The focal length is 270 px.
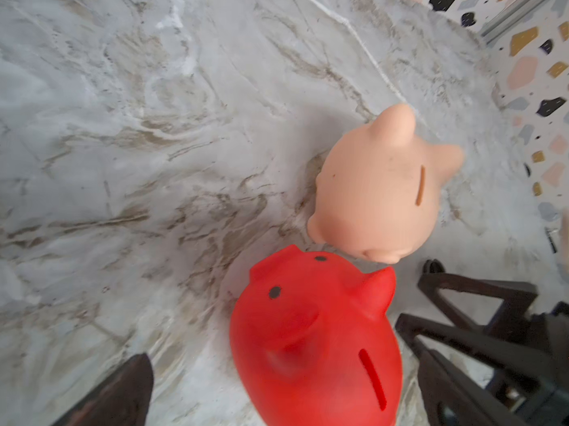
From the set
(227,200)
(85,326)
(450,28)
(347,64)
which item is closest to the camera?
(85,326)

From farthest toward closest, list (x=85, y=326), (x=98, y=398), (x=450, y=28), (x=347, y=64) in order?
1. (x=450, y=28)
2. (x=347, y=64)
3. (x=85, y=326)
4. (x=98, y=398)

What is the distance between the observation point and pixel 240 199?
242mm

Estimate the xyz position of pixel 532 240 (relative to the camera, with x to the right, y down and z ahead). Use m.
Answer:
(0.436, 0.045, 0.475)

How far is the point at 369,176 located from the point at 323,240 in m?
0.078

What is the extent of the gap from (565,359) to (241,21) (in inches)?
14.42

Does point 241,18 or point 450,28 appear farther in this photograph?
point 450,28

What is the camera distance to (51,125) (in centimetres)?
19.1

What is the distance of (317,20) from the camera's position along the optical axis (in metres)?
0.352

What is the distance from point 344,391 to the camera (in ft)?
0.428

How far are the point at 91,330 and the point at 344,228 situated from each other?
0.184m

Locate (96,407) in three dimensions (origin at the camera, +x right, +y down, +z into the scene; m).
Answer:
(-0.047, 0.045, 0.068)

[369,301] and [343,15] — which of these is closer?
[369,301]

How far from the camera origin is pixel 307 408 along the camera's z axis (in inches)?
5.13

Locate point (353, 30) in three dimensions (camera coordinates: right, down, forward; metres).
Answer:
(0.098, -0.241, 0.383)

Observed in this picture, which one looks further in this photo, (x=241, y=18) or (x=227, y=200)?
(x=241, y=18)

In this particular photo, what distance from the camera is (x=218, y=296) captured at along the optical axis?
0.701 feet

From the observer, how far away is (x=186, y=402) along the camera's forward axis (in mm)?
188

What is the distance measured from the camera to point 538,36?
550 mm

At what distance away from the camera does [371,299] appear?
0.147 m

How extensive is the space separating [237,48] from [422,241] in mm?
248

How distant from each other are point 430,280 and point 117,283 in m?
0.247

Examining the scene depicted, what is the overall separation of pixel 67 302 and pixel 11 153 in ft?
0.319
